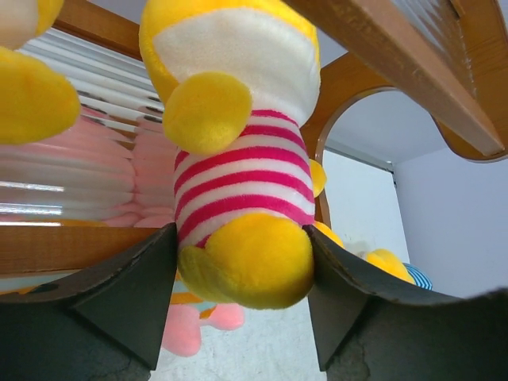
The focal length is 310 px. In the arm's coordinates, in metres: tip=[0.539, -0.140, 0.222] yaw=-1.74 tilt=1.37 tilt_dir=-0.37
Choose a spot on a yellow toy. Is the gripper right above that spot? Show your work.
Yellow toy: pixel (40, 102)
Spot straight below the gripper: (241, 229)
Gap right in the image ~ -0.091 m
Gap up in the image ~ 0.020 m
Image right, in the arm's axes = (cos(yaw), sin(yaw)) = (cos(-1.74), sin(-1.74)) = (-0.168, -0.986)
Image up, in the arm's axes = (-sin(yaw), cos(yaw)) = (0.986, -0.168)
Move = gap right * image right + gap up * image up = -0.091 * (-0.168, -0.986) + 0.020 * (0.986, -0.168) = (0.035, 0.086) m
Target = tip + move = (0.539, -0.140) + (0.035, 0.086) = (0.574, -0.054) m
Length of the move = sqrt(0.035**2 + 0.086**2) = 0.093 m
Lined up (within 0.02 m)? 0.093 >= 0.02, so no
